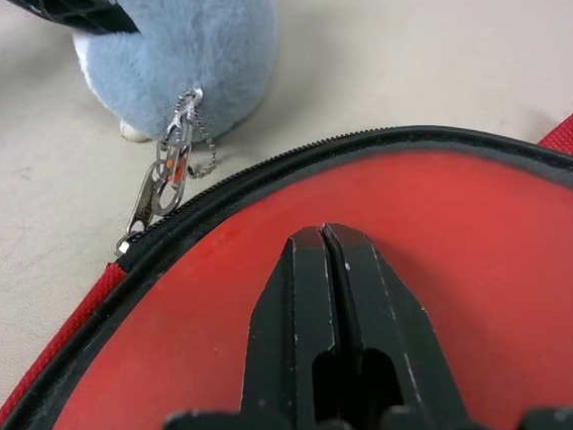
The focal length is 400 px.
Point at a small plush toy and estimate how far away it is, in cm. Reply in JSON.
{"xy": [202, 9], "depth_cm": 11.8}
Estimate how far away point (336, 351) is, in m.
0.061
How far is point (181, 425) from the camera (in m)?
0.052
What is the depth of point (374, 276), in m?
0.073
